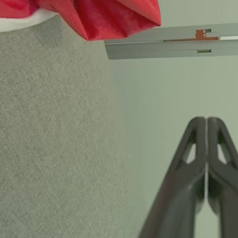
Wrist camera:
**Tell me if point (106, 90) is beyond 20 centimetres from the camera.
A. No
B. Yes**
B

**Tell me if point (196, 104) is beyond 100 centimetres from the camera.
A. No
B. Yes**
A

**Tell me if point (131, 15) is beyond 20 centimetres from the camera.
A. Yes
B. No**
A

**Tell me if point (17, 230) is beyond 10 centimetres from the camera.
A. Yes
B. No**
A

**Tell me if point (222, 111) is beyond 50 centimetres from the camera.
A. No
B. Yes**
B

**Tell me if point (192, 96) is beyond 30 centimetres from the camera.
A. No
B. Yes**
B

